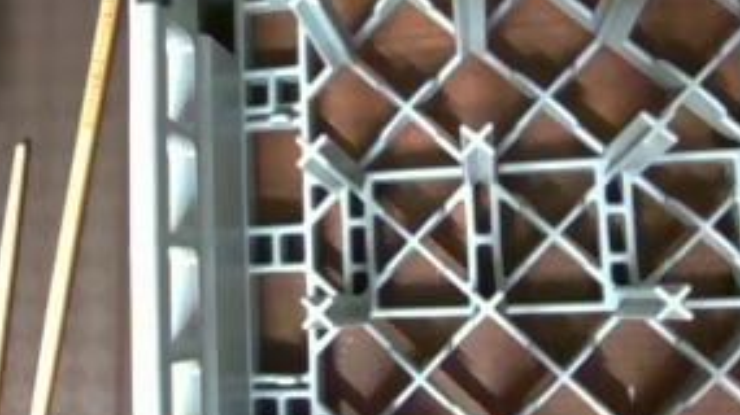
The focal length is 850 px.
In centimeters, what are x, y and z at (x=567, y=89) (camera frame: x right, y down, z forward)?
(7.8, -4.8, 34.9)

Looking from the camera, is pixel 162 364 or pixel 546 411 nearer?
pixel 162 364

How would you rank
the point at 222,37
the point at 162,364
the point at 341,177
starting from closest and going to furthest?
the point at 162,364 → the point at 341,177 → the point at 222,37

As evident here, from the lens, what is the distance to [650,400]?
334 mm

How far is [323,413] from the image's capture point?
0.338 m

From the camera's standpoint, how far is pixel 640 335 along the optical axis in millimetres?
335

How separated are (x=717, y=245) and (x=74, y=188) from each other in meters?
0.267

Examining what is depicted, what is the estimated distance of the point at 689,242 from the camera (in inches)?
12.82

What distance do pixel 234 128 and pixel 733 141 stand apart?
193 mm

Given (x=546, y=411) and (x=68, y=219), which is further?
(x=68, y=219)

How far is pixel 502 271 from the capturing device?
33.6 cm

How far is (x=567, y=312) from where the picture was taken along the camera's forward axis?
32.8cm

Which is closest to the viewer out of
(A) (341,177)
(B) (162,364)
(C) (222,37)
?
(B) (162,364)

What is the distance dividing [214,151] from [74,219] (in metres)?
0.090

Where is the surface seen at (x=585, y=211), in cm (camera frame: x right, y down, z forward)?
(8.2, 0.1, 33.6)

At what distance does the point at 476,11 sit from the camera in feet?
0.970

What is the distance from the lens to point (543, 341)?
0.338 m

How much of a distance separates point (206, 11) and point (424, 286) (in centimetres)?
14.1

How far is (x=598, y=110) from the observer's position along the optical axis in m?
0.347

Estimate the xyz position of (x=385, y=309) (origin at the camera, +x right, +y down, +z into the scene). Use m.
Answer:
(0.005, 0.041, 0.341)

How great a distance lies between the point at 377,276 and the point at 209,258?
7.1 centimetres

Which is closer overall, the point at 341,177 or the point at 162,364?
the point at 162,364

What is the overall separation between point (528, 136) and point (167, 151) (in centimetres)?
14.8
